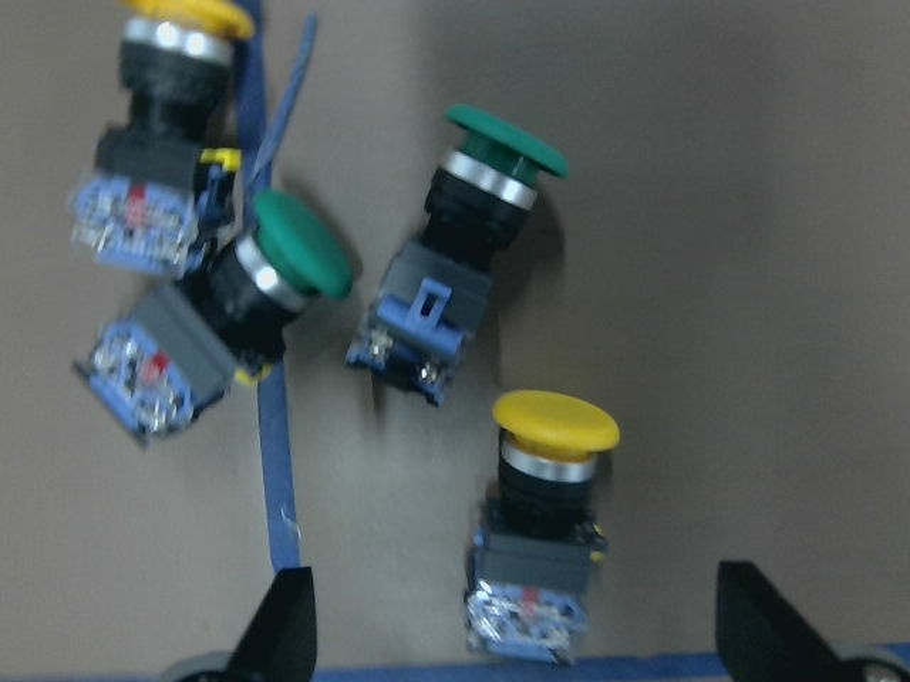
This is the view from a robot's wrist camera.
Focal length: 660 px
The green button at 299,245 is at a depth of 177 mm.
The real-world length of the green button at 299,245 comes to approximately 36 mm.
